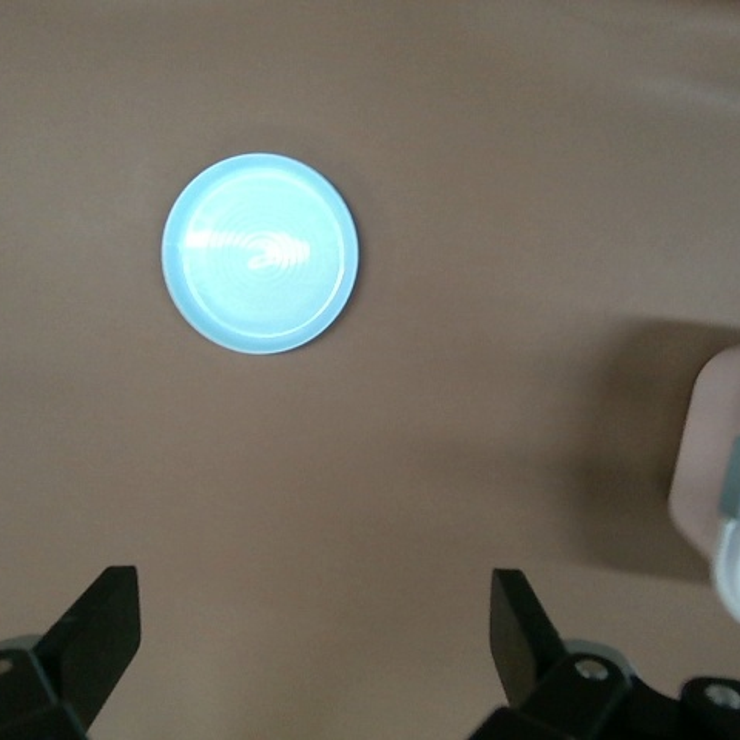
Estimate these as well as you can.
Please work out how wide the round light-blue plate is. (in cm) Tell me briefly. 18.8 cm, roughly.
